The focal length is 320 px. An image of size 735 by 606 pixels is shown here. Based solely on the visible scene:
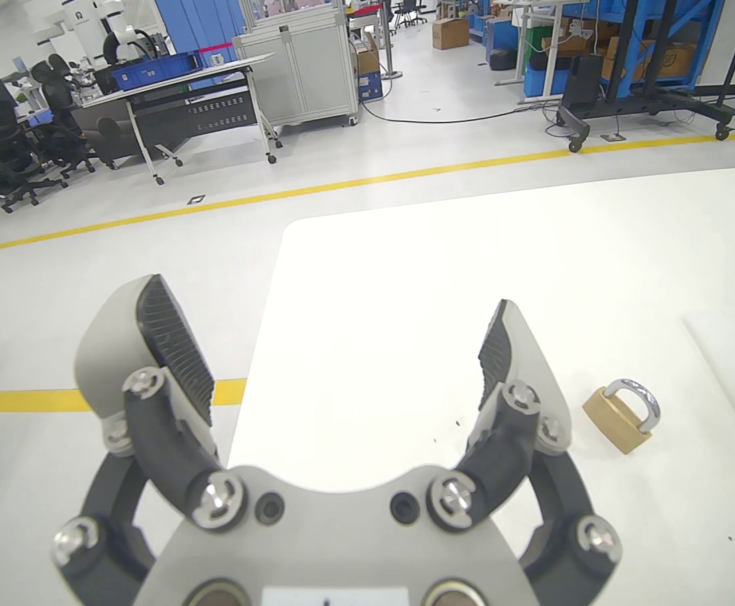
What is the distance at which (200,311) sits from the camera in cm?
141.6

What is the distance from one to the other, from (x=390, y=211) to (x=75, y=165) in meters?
4.465

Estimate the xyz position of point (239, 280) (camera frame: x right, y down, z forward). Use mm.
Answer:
(-626, -108, 1527)

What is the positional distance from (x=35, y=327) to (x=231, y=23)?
3.368 m

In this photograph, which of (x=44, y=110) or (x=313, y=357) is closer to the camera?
(x=313, y=357)

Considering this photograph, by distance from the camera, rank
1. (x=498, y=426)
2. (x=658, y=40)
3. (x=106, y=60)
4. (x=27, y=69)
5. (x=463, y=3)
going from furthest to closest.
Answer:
(x=463, y=3) > (x=27, y=69) > (x=106, y=60) > (x=658, y=40) > (x=498, y=426)

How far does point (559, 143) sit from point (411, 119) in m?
1.238

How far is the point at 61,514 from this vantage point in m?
0.870

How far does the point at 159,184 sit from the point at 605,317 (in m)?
3.159

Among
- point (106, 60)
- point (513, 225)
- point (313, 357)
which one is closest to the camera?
point (313, 357)

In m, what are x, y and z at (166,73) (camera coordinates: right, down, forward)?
(-1.447, -1.657, 2.064)

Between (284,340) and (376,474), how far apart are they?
0.172m

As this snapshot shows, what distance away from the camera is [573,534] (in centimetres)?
6.8

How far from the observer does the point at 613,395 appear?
25.5cm

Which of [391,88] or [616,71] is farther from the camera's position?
[391,88]

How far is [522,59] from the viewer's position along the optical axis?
304.7 centimetres

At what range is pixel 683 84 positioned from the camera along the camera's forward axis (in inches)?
87.54

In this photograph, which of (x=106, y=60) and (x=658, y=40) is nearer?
(x=658, y=40)

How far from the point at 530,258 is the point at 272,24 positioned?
3285mm

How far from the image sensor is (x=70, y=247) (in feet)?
6.576

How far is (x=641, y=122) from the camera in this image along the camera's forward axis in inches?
84.22

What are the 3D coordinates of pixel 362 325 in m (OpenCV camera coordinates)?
(-0.006, 0.026, 0.369)

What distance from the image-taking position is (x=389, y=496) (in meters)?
0.065
